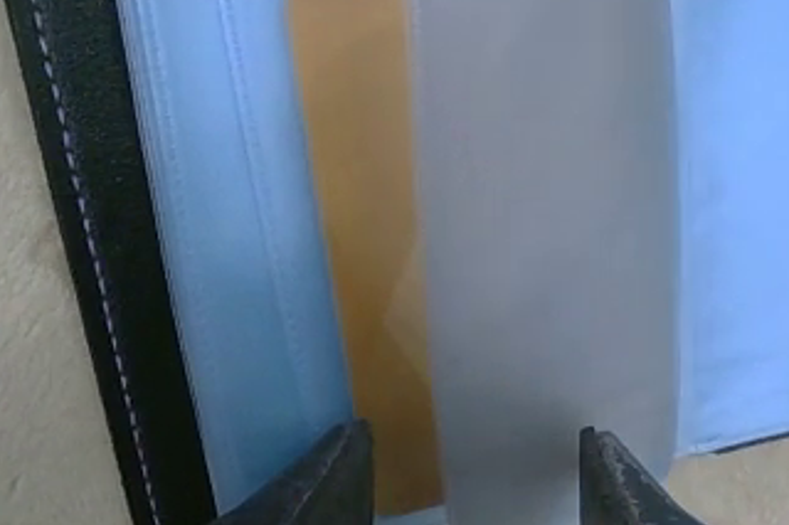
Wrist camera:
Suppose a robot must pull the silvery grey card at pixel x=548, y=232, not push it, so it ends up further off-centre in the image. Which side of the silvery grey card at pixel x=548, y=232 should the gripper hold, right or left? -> right
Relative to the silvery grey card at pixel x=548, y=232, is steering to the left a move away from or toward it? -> away from
